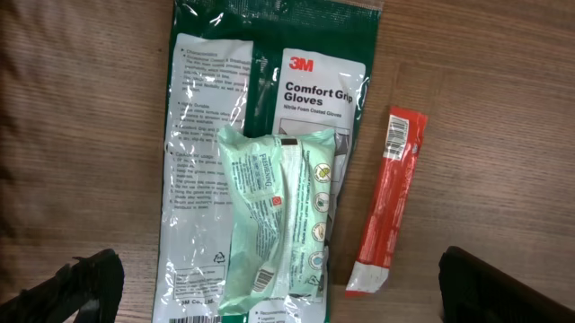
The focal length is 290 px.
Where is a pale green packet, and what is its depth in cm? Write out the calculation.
Location: (278, 164)
Opposite edges: (276, 135), (276, 296)
Apparent size = 296 - 135 = 161 px
True size ~ 10.8 cm
Depth = focal length * true size / apparent size = 290 * 10.8 / 161 = 19.5 cm
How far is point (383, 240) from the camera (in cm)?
22.3
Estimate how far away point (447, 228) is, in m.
0.245
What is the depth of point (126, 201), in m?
0.210
